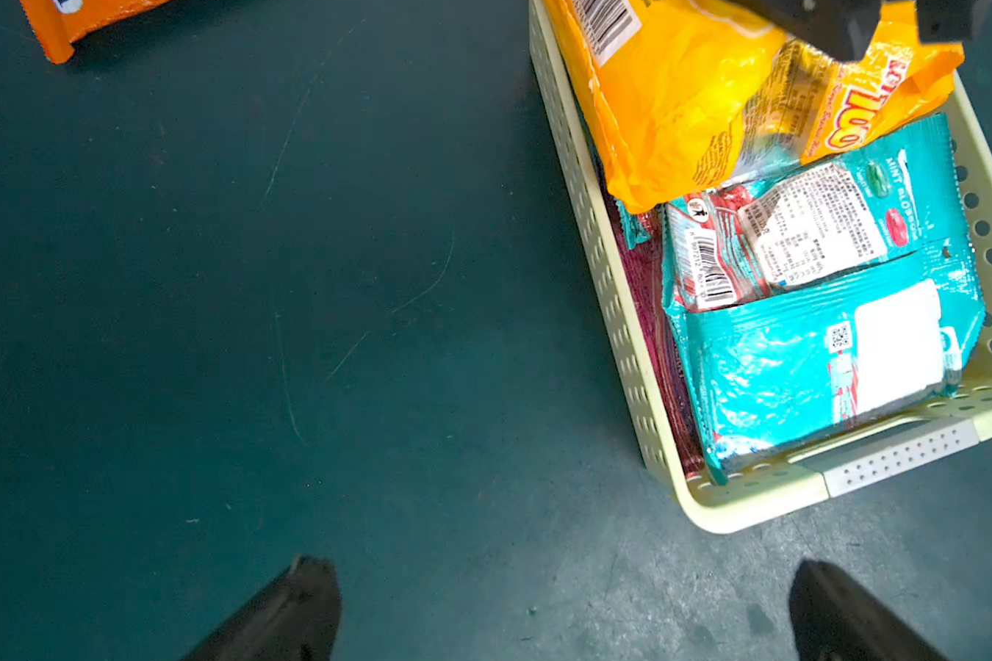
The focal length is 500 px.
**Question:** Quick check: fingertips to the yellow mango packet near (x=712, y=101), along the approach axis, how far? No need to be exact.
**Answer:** Roughly 0.13 meters.

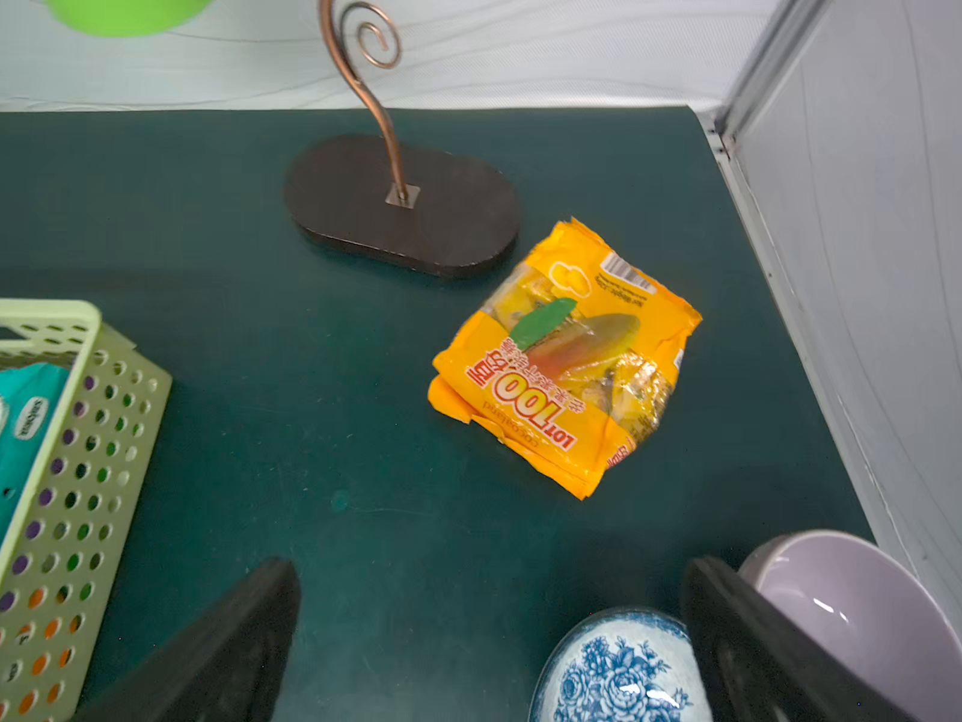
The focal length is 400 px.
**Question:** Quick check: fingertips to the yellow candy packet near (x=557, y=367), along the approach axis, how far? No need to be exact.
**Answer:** Roughly 0.19 meters.

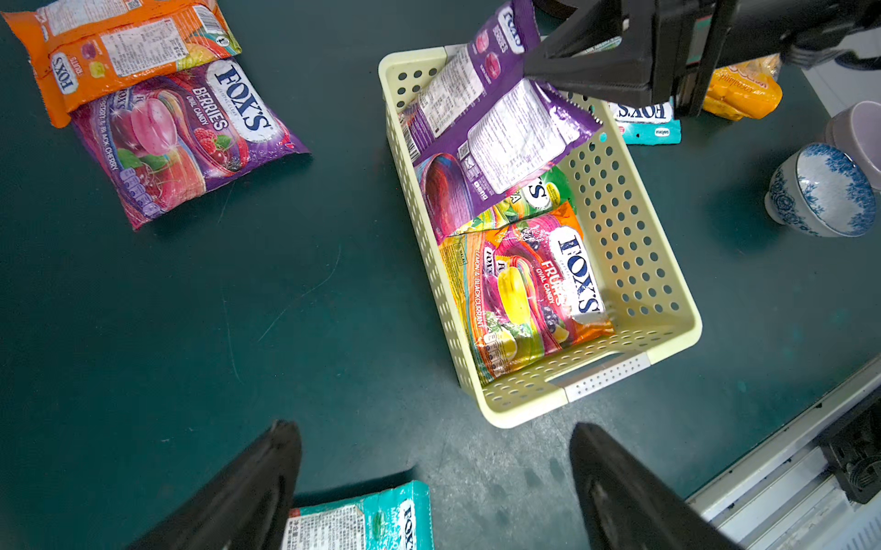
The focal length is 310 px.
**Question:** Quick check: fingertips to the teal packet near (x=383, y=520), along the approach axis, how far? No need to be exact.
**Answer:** Roughly 0.07 meters.

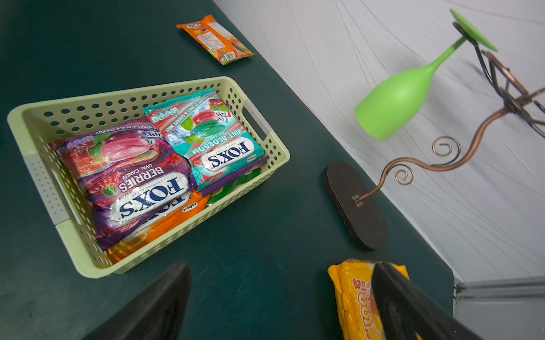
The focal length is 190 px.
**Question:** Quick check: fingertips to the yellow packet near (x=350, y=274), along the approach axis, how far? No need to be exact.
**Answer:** Roughly 0.16 meters.

